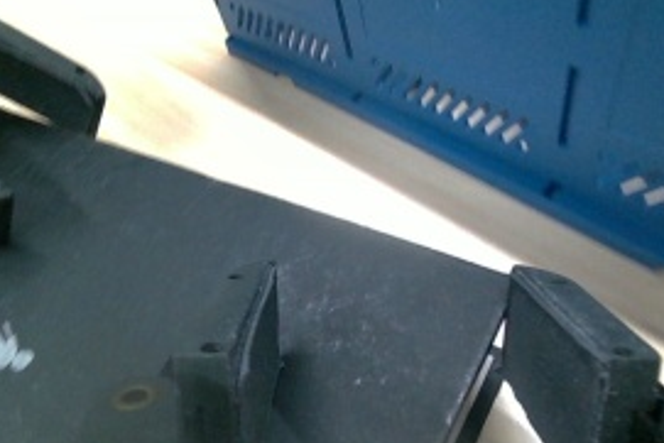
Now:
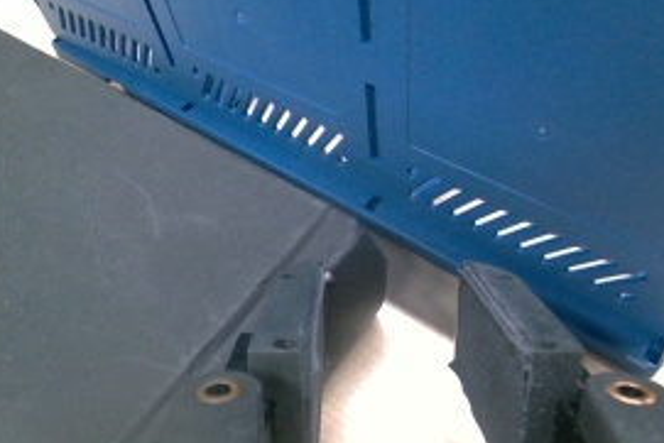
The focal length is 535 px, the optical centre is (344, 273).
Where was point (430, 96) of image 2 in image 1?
[645, 77]
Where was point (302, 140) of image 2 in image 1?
[479, 127]
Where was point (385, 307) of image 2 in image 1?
hidden
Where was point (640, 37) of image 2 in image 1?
out of view
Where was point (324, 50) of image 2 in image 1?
[529, 35]
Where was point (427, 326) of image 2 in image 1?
hidden
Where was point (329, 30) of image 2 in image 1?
[539, 15]
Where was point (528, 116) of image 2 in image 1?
out of view
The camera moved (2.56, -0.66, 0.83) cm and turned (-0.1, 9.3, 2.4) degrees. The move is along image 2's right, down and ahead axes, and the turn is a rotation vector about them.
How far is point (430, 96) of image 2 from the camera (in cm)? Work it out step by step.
Match in image 1: (645, 77)
Lens distortion: small
Corrected for the turn = (645, 77) rotated by (0.1, -9.3, -2.4) degrees = (532, 80)
Shift in x = 532 - 430 = 102 px
Pixels from centre = 532 - 344 = 188 px
Depth = (focal length * move right - pixels from centre * move ahead) / shift = (535 * 2.56 - 188 * 0.83) / 102 = (1369.6 - 156.04) / 102 = 1213.56 / 102 = 11.9 cm
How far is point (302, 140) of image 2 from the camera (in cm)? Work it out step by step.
Match in image 1: (479, 127)
Lens distortion: small
Corrected for the turn = (479, 127) rotated by (0.1, -9.3, -2.4) degrees = (384, 126)
Shift in x = 384 - 302 = 82 px
Pixels from centre = 384 - 344 = 40 px
Depth = (focal length * move right - pixels from centre * move ahead) / shift = (535 * 2.56 - 40 * 0.83) / 82 = (1369.6 - 33.2) / 82 = 1336.4 / 82 = 16.3 cm
